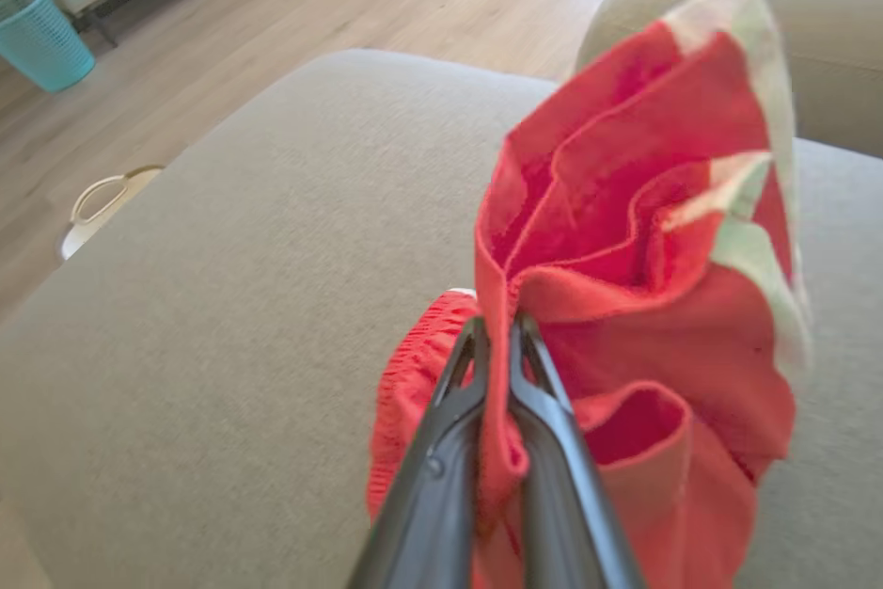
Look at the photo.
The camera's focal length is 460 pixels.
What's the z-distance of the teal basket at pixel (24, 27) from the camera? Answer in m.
1.305
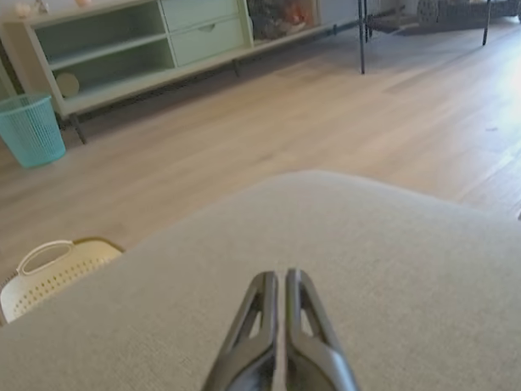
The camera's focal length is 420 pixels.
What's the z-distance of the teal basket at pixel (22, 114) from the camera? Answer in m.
1.612
